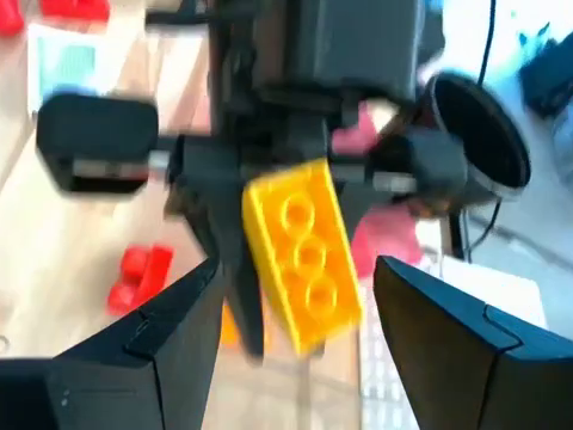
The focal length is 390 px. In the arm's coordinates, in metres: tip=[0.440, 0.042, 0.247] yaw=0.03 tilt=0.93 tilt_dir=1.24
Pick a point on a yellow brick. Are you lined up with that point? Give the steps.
Yellow brick: pixel (301, 250)
Where the gripper would land, going straight down: (237, 319)
Gap right in the image ≈ 0.010 m
Gap up in the image ≈ 0.018 m
Image right, in the arm's axes = (cos(yaw), sin(yaw)) = (cos(0.03), sin(0.03)) = (1.000, 0.030)
Image up, in the arm's axes = (-sin(yaw), cos(yaw)) = (-0.030, 1.000)
Move = gap right · image right + gap up · image up = 0.010 · (1.000, 0.030) + 0.018 · (-0.030, 1.000) = (0.009, 0.018) m
Target = tip + move = (0.440, 0.042) + (0.009, 0.018) = (0.449, 0.060) m
Length of the move = √(0.009² + 0.018²) = 0.02012 m
Lined up (within 0.02 m)? 0.02012 ≥ 0.02, so no
